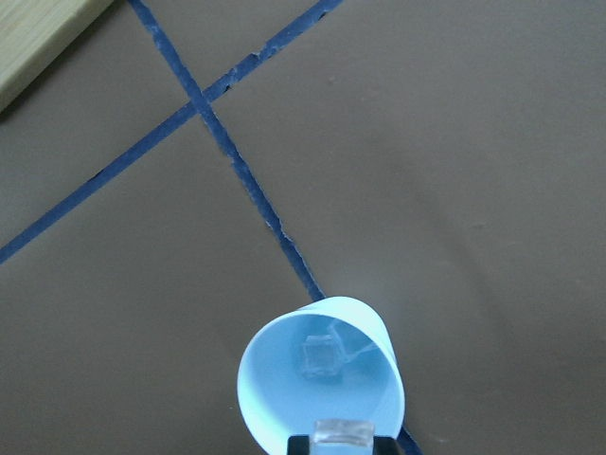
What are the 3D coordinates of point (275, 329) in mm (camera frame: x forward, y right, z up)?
(216, -14, -51)

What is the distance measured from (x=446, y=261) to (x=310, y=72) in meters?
0.143

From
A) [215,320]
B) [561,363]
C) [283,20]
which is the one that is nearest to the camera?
[561,363]

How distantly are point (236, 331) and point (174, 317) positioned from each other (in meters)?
0.046

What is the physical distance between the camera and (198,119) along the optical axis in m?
0.294

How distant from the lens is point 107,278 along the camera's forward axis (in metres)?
0.317

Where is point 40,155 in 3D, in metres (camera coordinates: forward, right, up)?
(0.324, -0.196, 0.052)

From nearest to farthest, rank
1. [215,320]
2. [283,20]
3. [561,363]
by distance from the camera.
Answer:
[561,363], [283,20], [215,320]

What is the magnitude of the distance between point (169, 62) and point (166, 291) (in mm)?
157

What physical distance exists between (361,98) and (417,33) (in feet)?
0.160

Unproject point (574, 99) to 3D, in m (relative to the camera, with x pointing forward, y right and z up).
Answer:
(0.242, 0.150, 0.070)

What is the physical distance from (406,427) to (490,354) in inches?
2.69

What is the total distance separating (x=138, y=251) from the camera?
12.19 inches

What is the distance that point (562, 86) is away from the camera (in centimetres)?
24.3

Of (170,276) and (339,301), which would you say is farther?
(170,276)

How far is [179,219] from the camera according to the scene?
301mm

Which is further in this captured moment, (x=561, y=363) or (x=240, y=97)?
(x=240, y=97)

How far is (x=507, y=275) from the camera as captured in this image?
254mm

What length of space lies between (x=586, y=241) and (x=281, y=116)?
0.193 metres

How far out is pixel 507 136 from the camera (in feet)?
0.823

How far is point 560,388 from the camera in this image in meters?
0.250

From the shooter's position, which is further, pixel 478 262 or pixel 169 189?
pixel 169 189

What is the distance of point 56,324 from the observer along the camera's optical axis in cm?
32.9
